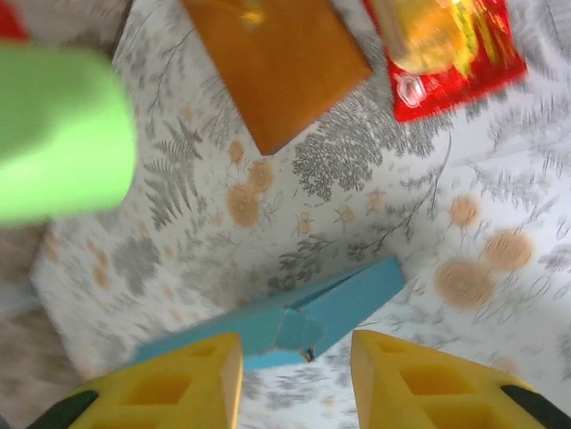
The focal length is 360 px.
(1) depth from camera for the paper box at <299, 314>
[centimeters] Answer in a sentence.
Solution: I'd say 19.1 cm.
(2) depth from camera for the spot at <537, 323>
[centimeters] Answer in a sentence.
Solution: I'd say 24.3 cm.
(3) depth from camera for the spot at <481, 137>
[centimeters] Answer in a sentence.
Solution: I'd say 24.0 cm.
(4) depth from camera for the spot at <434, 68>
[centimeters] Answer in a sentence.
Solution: I'd say 23.4 cm.
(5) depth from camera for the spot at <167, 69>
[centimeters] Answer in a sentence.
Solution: I'd say 40.7 cm.
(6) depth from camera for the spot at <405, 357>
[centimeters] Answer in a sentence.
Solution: I'd say 7.4 cm.
